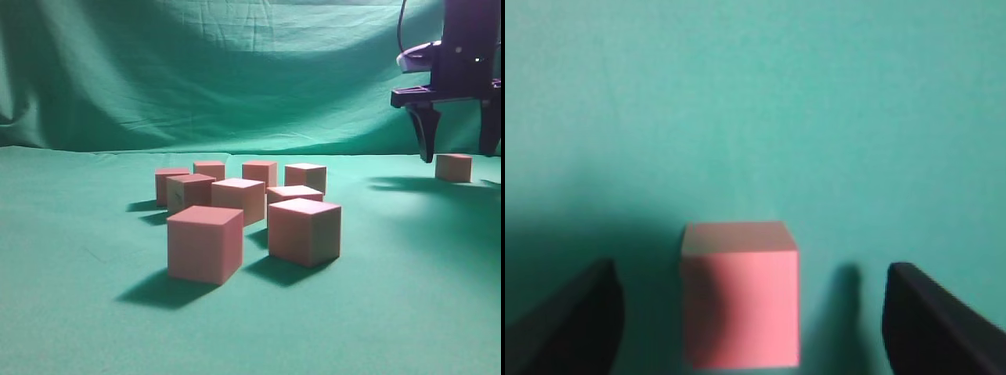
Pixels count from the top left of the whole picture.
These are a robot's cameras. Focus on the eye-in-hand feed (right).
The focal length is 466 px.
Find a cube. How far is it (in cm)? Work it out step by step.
Position in the image: (740, 293)
Edge pixels: (738, 222), (741, 368)
Span in the image = sqrt((741 - 738)^2 + (368 - 222)^2) = 146 px
Real span ≈ 4.0 cm
Depth = focal length * real span / span in the image = 466 * 4.0 / 146 = 12.8 cm
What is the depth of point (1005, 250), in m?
0.160
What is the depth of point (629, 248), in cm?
14.5
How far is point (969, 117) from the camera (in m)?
0.152
